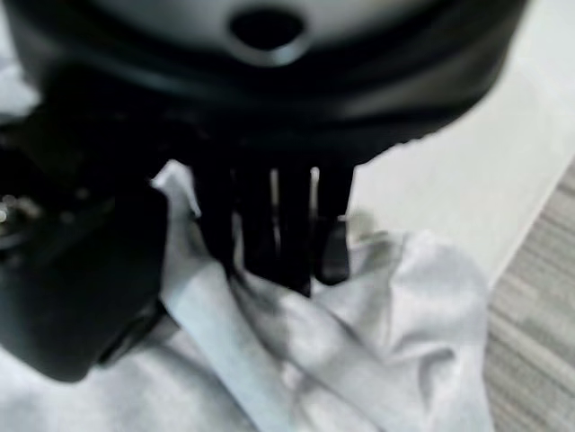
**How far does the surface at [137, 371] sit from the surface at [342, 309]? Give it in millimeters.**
85

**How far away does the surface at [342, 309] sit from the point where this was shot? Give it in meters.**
0.10

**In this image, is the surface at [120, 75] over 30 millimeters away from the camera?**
Yes

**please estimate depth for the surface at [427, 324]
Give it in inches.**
4

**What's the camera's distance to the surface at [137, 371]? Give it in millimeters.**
109

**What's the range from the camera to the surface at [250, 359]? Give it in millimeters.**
97

